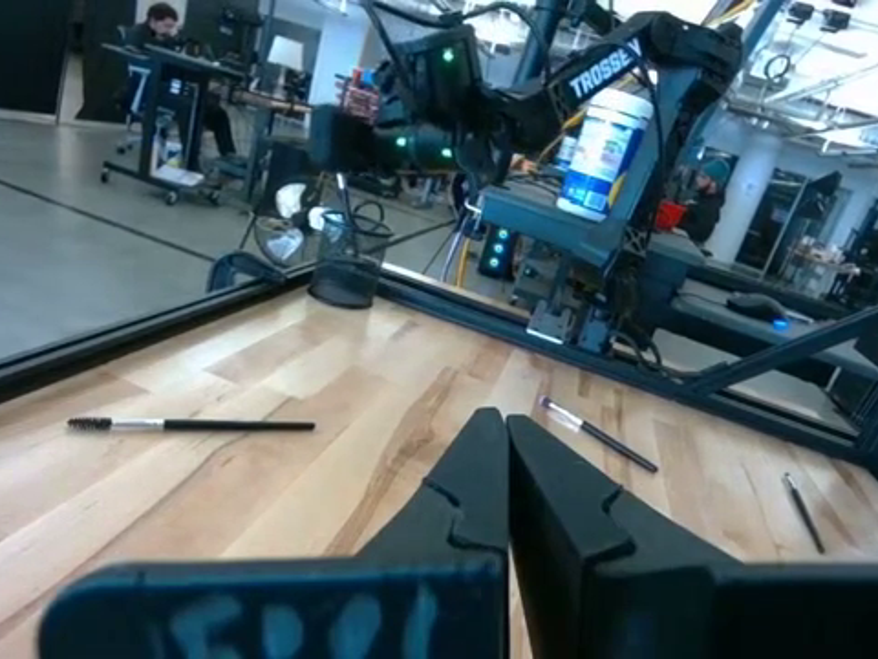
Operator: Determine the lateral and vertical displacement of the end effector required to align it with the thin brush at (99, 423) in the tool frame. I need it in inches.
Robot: Shift 7.9 inches left and 3.8 inches down.
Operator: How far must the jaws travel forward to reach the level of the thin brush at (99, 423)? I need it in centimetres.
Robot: About 18.2 centimetres, forward only.
